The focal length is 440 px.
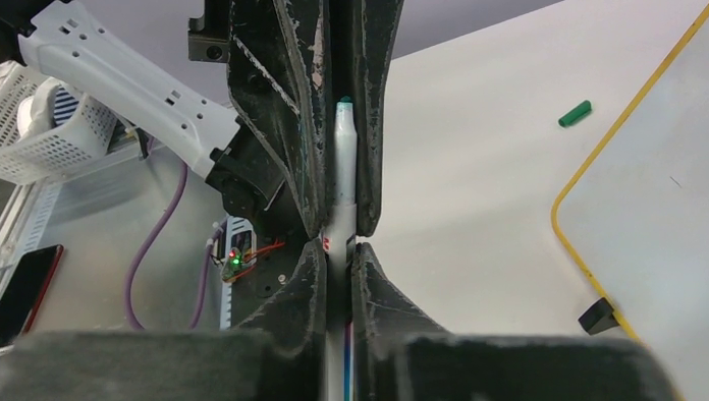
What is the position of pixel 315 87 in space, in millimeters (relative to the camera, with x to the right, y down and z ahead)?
(-11, -32, 124)

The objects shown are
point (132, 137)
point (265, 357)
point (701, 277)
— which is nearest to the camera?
point (265, 357)

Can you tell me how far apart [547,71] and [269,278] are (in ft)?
1.44

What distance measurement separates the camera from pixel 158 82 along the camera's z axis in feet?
1.36

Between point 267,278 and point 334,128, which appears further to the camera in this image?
point 267,278

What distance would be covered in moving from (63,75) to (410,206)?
1.208ft

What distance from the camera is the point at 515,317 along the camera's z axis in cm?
39.6

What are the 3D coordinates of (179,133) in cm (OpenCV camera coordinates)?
(-16.5, -6.3, 41.2)

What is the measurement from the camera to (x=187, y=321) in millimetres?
507

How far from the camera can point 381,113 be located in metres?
0.13

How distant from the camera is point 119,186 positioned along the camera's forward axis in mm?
717

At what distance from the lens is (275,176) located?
0.45 metres

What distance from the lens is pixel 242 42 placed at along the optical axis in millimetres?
154

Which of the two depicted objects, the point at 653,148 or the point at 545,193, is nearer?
the point at 653,148

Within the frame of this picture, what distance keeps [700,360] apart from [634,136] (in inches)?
6.49

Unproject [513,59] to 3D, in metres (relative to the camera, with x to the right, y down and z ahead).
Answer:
(0.220, -0.195, 0.610)

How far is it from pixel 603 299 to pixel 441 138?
275 millimetres

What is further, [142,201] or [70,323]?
[142,201]

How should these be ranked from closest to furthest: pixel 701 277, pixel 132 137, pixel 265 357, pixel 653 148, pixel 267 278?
pixel 265 357 → pixel 701 277 → pixel 653 148 → pixel 267 278 → pixel 132 137

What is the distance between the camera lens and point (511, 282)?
417 mm

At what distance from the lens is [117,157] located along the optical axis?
76.7 cm

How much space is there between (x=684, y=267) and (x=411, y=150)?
322mm

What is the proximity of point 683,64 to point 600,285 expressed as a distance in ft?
0.58
